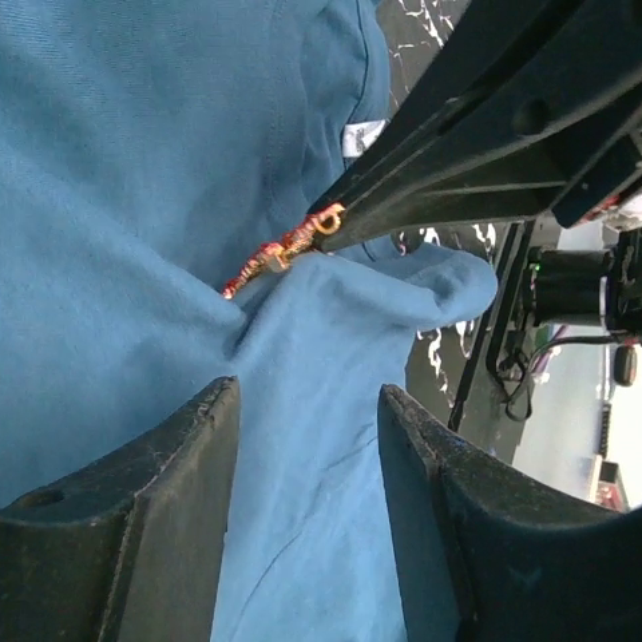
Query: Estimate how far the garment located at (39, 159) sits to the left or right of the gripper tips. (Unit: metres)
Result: left: 0.068
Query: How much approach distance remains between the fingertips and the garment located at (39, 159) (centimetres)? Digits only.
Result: 4.5
